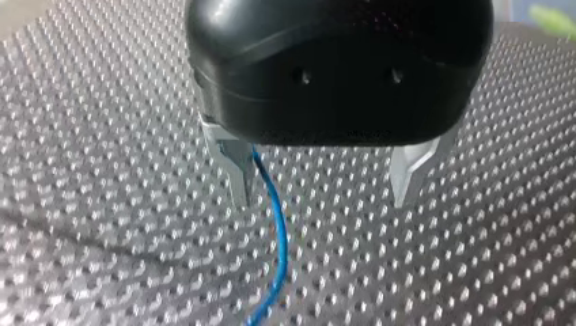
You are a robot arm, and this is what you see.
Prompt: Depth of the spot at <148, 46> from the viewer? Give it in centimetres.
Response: 46.7 centimetres.

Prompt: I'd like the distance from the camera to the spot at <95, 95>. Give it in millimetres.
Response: 397 millimetres.

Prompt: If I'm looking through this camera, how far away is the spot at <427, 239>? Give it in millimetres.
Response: 322 millimetres.

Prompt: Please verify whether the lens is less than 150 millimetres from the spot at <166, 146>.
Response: No.

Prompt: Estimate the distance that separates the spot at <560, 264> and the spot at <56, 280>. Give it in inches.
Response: 14.3 inches.

